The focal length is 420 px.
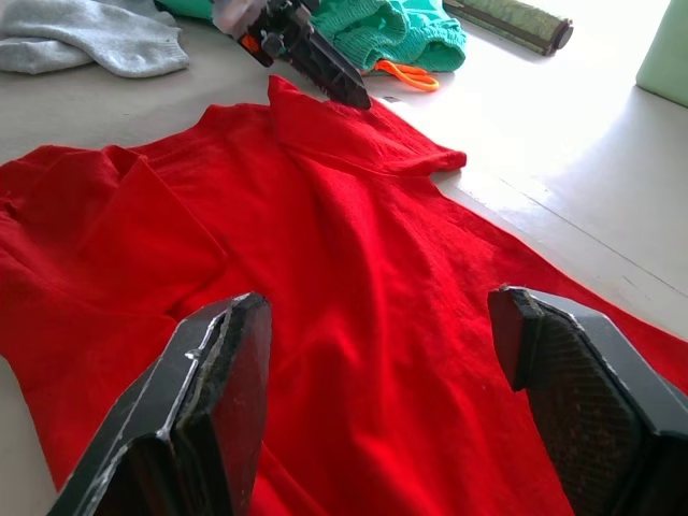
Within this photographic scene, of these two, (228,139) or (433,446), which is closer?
(433,446)

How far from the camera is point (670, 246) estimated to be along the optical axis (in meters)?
0.25

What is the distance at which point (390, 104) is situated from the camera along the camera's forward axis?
0.34m

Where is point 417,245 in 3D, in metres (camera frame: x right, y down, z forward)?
(0.039, -0.005, 0.222)

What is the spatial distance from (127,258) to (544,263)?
21.1 centimetres

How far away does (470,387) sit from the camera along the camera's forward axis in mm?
172

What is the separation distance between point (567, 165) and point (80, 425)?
12.91 inches

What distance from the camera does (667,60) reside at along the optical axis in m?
0.39

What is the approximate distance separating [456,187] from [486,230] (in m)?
0.05

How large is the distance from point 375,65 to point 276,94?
11.5 cm

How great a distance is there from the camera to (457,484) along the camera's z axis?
0.485 ft

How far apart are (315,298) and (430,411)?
0.07m

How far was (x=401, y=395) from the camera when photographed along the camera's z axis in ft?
0.55

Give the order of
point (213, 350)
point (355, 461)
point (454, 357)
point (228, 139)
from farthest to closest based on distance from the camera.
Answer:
1. point (228, 139)
2. point (454, 357)
3. point (355, 461)
4. point (213, 350)

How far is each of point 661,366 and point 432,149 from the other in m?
0.19

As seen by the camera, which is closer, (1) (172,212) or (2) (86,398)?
(2) (86,398)

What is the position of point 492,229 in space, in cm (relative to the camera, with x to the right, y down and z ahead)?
(8.5, -1.5, 23.9)

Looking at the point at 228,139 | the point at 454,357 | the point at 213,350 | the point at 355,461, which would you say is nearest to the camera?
the point at 213,350

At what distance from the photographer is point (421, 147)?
299 mm

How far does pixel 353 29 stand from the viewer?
14.63 inches

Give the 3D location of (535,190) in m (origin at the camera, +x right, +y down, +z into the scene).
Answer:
(0.128, -0.043, 0.280)

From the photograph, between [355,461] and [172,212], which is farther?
[172,212]

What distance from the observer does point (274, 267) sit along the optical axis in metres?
0.21
